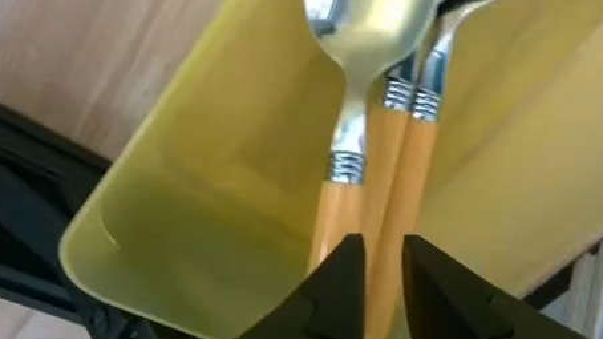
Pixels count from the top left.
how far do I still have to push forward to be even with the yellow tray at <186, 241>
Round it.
~5 cm

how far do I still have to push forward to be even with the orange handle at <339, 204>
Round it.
~2 cm

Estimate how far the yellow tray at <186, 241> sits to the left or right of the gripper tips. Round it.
7 cm left

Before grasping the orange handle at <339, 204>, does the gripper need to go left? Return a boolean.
True

